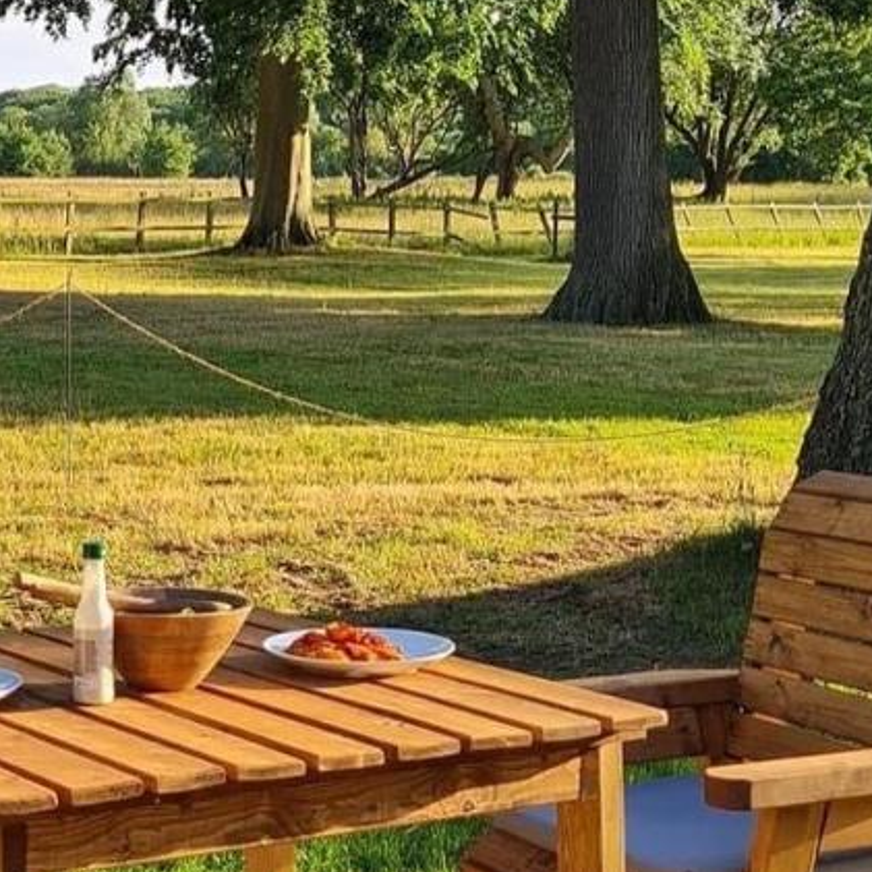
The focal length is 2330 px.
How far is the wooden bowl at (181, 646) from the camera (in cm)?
335.5
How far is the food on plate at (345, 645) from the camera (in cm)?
357.8
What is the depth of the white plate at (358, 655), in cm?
359.4
